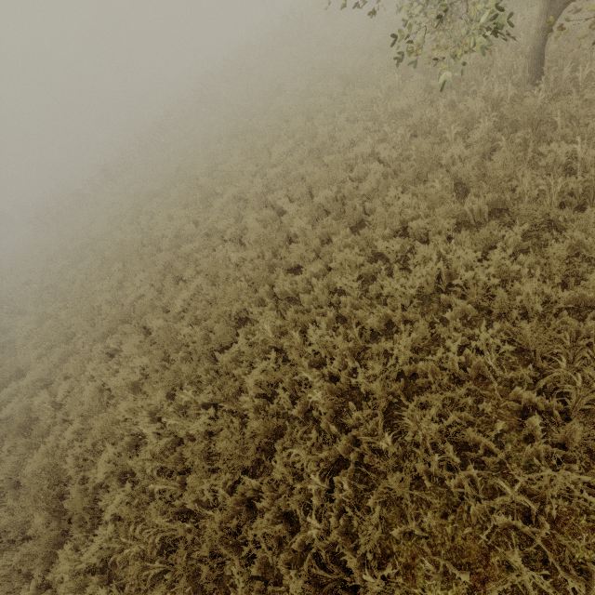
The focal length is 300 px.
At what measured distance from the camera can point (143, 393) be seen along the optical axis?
684 cm

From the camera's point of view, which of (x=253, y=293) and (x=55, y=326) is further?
(x=55, y=326)

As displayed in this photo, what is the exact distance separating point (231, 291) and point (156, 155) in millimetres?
21582

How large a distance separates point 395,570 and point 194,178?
14.6 m

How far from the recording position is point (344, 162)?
8312 millimetres

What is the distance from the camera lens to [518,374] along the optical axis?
3.65 meters

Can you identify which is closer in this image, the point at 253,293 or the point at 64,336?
the point at 253,293

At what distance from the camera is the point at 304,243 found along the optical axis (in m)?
7.09

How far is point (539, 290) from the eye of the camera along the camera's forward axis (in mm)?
3639

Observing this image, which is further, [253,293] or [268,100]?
[268,100]

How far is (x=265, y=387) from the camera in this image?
5129 millimetres

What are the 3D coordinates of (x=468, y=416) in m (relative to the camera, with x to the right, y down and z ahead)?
(2.03, 1.42, 3.54)

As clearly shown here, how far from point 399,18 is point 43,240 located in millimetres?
30498

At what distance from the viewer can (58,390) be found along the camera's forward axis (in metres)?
8.20

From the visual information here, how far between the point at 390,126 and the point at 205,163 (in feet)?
31.5

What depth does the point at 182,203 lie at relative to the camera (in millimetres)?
12758

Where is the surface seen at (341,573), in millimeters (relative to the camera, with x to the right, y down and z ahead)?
(471, 2939, 3172)

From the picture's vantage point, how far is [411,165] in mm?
6875

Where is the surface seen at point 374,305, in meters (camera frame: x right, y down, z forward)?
(1.37, 0.14, 5.33)

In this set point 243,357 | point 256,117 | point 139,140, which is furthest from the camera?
point 139,140

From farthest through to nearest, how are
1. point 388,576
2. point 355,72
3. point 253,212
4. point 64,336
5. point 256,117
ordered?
point 256,117 > point 355,72 > point 64,336 > point 253,212 > point 388,576

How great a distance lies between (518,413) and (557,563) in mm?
1326

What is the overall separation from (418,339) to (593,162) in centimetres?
385
